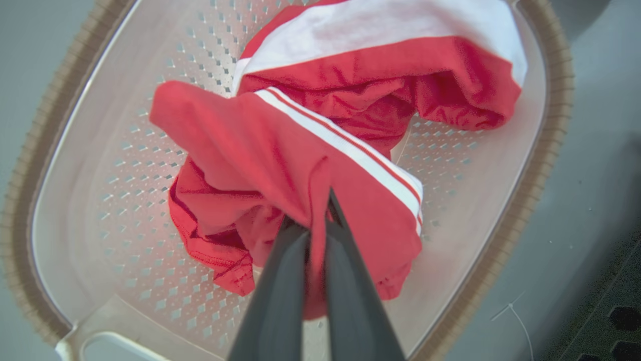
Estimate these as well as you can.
In the depth comparison of pixel (108, 160) and pixel (350, 269), the closer one is pixel (350, 269).
The depth of pixel (63, 13) exceeds that of pixel (68, 229) by 11.5cm.
From pixel (199, 293) to pixel (63, 13) it is 34.5cm.
Out of pixel (164, 304) and pixel (199, 293), closest to the camera is pixel (164, 304).
In the real scene, pixel (164, 304) and pixel (68, 229) are separated by 7.8cm, point to point.
